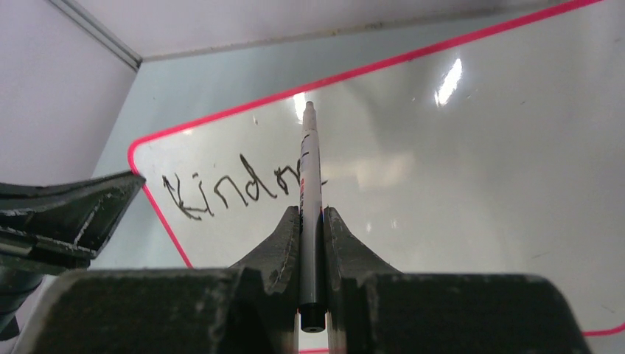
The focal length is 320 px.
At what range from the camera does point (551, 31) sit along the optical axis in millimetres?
202

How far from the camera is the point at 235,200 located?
315 millimetres

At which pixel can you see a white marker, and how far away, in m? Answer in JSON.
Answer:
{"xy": [309, 169], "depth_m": 0.157}

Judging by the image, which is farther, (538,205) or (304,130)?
(538,205)

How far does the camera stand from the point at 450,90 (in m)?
0.229

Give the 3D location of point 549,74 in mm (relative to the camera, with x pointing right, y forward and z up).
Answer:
(158, 211, 70)

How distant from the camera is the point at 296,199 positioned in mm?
297

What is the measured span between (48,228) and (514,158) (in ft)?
1.264

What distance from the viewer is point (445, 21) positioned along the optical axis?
0.529 meters

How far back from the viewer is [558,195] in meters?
0.240

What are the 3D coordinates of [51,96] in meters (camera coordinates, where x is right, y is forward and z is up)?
(-0.568, 0.675, 0.176)

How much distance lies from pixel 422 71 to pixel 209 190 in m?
0.223

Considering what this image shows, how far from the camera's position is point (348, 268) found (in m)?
0.080

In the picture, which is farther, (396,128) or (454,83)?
(396,128)

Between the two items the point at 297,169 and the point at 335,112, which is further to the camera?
the point at 297,169

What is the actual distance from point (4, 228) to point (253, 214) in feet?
0.643

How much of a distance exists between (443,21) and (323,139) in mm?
410

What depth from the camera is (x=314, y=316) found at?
101 mm
